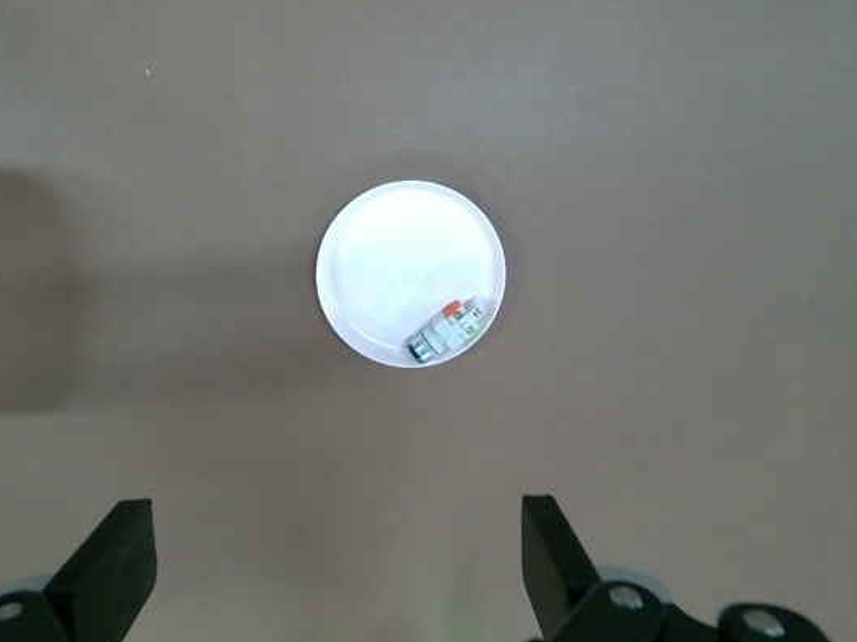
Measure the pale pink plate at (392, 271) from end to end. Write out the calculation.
Actual size: about 18.7 cm
Opposite edges: (315, 275), (505, 275)
Size in pixels = 505 - 315 = 190 px
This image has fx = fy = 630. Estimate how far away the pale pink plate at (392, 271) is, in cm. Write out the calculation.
Depth = focal length * actual size / size in pixels = 630 * 18.7 / 190 = 62.0 cm
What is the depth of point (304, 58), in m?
0.59
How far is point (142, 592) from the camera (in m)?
0.14
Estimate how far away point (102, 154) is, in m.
0.61
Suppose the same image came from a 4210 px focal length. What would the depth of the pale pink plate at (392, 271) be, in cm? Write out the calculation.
Depth = focal length * actual size / size in pixels = 4210 * 18.7 / 190 = 414.4 cm
